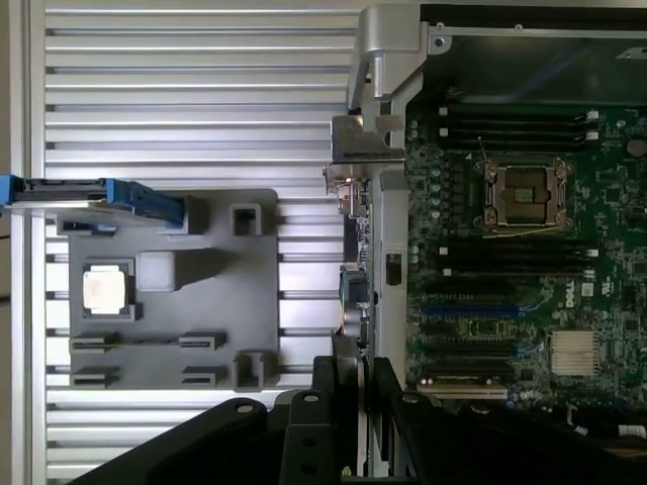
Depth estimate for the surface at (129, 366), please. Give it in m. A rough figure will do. 0.41 m
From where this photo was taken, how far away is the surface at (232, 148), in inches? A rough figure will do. 17 in
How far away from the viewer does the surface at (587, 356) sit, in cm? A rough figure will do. 40 cm
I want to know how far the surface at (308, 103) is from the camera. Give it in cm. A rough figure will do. 42 cm
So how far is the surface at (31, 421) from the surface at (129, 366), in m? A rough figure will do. 0.13 m
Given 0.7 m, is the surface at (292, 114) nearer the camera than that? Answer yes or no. Yes
